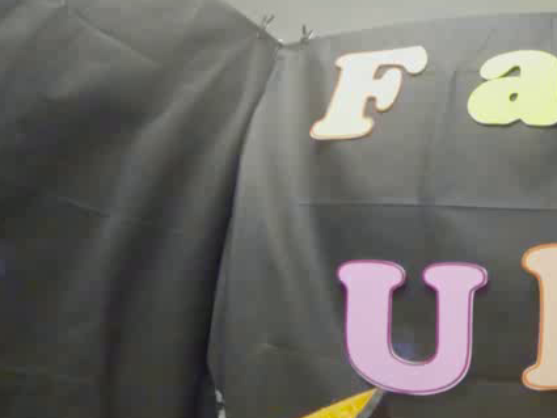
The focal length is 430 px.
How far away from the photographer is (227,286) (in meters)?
1.051

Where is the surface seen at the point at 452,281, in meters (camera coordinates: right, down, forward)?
(0.317, 0.155, 0.736)

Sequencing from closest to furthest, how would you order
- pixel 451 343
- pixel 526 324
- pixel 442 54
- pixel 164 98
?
pixel 526 324
pixel 451 343
pixel 442 54
pixel 164 98

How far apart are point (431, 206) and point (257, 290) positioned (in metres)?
0.456

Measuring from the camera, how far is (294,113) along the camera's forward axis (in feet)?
3.685

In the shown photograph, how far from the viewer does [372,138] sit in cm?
95.3

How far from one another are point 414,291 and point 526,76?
582 mm

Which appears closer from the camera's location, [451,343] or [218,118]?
[451,343]

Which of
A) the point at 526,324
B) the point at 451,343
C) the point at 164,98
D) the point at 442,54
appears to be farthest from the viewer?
the point at 164,98

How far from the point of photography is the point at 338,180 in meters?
0.967

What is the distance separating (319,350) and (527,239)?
0.499m

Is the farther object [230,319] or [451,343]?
[230,319]

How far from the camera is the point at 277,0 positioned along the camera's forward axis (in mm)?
2353

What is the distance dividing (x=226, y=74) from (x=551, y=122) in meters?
0.862

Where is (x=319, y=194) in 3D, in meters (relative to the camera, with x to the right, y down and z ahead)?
(0.093, -0.036, 0.983)

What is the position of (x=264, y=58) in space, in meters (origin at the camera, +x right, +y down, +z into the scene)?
(-0.087, -0.508, 1.262)

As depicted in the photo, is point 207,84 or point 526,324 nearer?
point 526,324

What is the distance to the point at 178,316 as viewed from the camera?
0.984 meters

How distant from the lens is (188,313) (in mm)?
1001

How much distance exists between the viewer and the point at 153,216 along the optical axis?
991mm

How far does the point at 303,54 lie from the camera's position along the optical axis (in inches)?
47.57

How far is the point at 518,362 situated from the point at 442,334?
0.153 meters

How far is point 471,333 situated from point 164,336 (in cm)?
68.4
